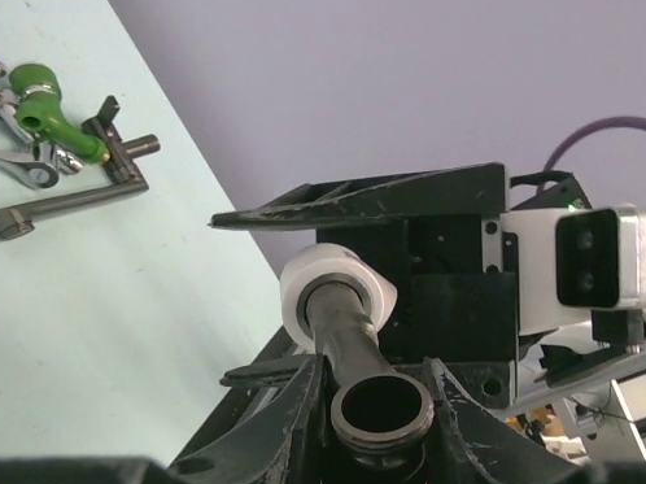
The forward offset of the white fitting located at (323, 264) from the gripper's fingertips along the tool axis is 5.7 centimeters.
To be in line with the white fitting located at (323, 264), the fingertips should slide 2.1 centimeters left.
